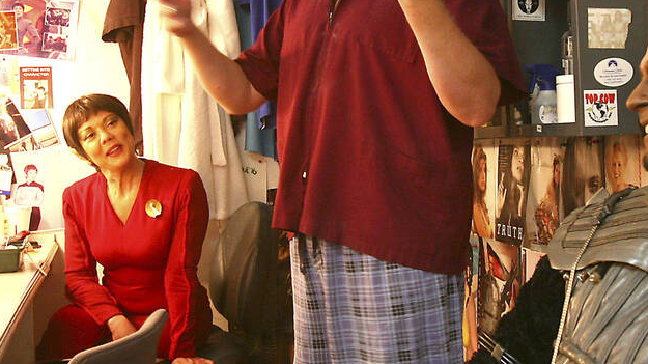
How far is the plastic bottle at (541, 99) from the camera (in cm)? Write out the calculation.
Edges: (541, 64), (541, 126)
Physical size ≈ 15.5 cm
Size in the image = 126 - 64 = 62 px
Focal length ≈ 900 px
Distance from the camera = focal length * physical size / size in the image = 900 * 15.5 / 62 = 225.0 cm
